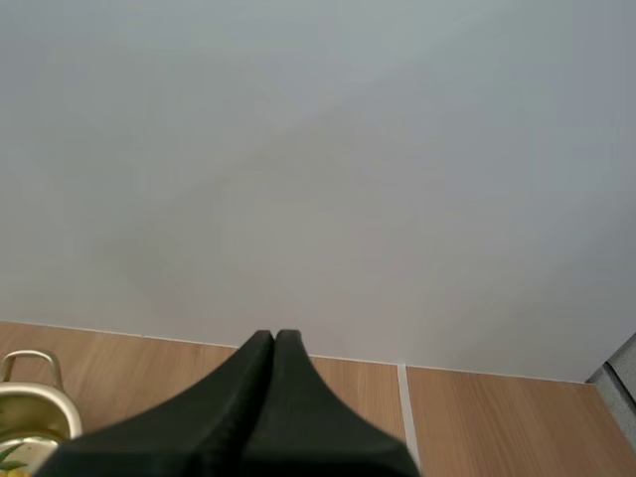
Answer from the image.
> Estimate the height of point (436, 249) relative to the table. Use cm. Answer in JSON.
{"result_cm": 20}
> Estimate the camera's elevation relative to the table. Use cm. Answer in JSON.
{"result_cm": 43}
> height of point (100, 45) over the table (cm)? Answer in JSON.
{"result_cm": 36}
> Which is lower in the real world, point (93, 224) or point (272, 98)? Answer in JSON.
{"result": "point (93, 224)"}
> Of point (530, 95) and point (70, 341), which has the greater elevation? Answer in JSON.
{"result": "point (530, 95)"}
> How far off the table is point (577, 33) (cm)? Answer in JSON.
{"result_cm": 41}
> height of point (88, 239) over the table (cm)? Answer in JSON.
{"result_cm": 17}
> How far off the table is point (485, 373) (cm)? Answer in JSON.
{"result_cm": 0}
